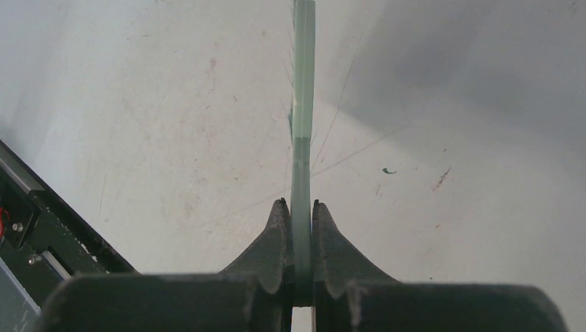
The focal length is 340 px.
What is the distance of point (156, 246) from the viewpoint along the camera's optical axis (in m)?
0.411

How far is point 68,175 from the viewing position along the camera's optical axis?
19.42 inches

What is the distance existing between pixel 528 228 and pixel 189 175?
338 millimetres

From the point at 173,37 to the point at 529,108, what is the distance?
1.299 feet

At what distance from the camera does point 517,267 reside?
0.253 m

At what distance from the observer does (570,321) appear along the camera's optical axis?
23.6 centimetres

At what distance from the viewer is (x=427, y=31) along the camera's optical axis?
11.80 inches

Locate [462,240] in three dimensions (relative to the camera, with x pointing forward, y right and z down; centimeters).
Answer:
(27.2, 14.0, 6.1)

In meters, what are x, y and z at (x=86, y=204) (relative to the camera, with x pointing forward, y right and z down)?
(0.472, -0.281, 0.052)

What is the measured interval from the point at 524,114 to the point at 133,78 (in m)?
0.446

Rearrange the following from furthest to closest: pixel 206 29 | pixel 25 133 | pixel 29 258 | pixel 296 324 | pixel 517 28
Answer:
pixel 25 133
pixel 29 258
pixel 206 29
pixel 517 28
pixel 296 324

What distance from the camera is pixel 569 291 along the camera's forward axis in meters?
0.238

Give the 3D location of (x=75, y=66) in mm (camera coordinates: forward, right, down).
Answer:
(510, -318, -146)

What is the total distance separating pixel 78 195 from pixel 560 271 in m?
0.554

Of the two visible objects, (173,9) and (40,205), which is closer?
(173,9)

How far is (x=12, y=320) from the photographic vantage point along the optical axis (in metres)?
0.509

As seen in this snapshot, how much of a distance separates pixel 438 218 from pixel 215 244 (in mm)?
232

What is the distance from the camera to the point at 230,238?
1.208 ft

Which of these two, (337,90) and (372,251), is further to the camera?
(337,90)

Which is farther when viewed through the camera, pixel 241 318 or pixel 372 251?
pixel 372 251

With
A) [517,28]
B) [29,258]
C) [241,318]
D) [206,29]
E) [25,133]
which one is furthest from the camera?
[25,133]

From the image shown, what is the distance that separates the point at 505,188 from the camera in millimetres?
262

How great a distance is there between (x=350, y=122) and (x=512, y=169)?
0.467ft
